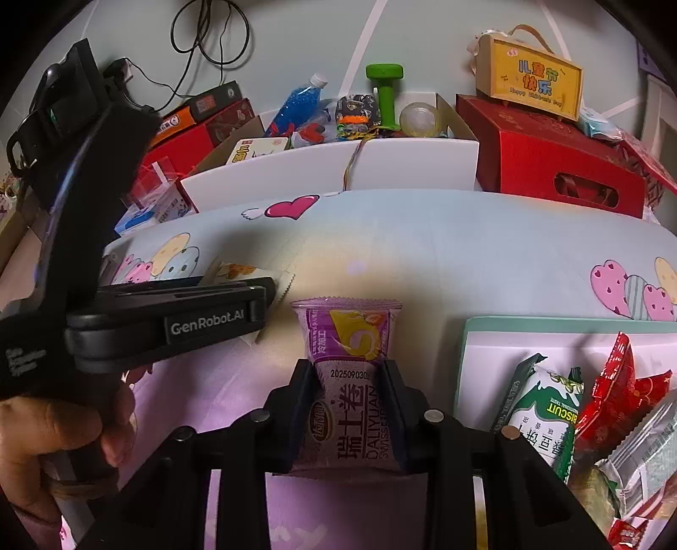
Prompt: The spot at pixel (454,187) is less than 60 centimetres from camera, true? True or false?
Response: True

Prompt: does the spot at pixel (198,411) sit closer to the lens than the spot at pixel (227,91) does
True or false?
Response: True

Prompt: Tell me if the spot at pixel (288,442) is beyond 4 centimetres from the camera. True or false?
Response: True

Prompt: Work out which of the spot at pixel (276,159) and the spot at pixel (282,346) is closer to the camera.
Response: spot at pixel (282,346)

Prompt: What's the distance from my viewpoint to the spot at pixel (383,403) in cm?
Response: 10.2

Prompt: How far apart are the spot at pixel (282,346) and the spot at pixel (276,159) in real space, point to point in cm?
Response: 23.0

